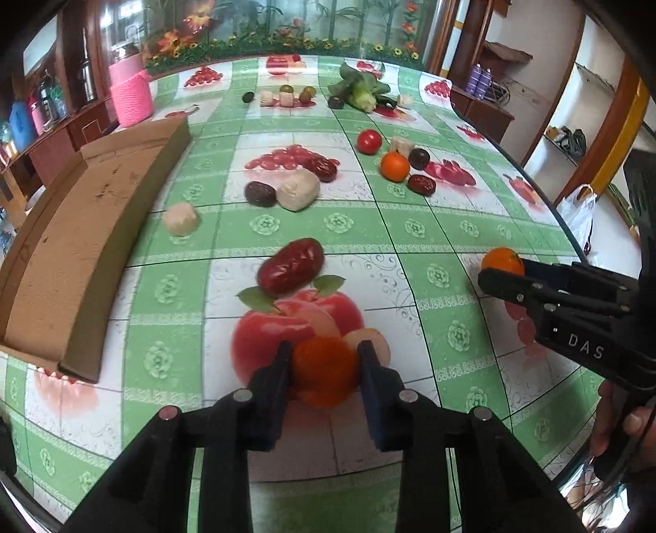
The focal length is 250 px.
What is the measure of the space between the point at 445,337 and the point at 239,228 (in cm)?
16.6

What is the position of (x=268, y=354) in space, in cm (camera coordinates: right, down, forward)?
(-3.1, 3.9, 13.3)

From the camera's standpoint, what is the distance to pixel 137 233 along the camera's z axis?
0.163 meters

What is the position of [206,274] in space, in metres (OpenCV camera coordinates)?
(-0.078, -0.005, 0.155)

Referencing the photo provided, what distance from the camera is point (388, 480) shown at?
0.330 feet

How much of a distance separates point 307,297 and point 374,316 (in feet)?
0.140

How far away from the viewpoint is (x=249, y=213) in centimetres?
19.0

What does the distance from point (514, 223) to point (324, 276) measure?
25.5 centimetres

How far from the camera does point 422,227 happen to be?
20.4 cm

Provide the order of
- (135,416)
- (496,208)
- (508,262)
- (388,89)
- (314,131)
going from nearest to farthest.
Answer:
(135,416)
(508,262)
(496,208)
(314,131)
(388,89)

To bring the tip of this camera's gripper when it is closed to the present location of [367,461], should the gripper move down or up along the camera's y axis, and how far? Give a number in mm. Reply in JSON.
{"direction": "down", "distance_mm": 59}

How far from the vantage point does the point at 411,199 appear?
225 mm

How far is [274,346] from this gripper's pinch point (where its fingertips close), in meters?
0.028

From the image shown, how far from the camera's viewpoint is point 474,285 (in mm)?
177

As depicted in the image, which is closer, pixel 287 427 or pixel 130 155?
pixel 287 427

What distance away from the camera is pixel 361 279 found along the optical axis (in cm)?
16.7

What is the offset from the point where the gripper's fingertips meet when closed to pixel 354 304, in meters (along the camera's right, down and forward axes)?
(0.019, -0.021, 0.025)

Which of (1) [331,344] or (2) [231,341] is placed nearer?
(1) [331,344]

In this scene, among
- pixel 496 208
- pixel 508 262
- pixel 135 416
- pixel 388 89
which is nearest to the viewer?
pixel 135 416

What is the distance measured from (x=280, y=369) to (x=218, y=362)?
0.053m

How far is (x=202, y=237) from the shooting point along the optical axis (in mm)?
172

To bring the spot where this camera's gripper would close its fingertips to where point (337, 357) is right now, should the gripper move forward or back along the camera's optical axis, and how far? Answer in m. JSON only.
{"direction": "back", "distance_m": 0.028}

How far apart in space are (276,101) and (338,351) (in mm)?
406

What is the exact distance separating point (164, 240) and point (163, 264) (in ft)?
0.082

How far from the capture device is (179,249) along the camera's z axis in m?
0.164

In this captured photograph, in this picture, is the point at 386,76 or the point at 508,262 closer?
the point at 508,262

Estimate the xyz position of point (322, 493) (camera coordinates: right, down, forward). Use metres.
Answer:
(-0.001, 0.107, 0.095)
